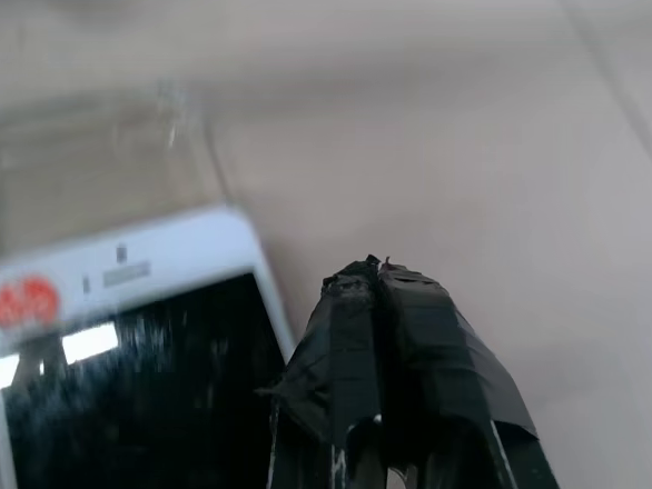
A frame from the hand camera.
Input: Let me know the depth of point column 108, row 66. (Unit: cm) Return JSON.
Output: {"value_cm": 12.6}
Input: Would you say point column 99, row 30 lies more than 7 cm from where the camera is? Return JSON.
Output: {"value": true}
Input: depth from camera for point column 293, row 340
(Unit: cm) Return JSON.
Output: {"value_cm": 10.4}
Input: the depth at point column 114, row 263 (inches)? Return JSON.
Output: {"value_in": 4.0}
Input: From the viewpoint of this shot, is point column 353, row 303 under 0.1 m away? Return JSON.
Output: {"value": true}
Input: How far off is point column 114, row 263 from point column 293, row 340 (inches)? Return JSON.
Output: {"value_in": 1.8}
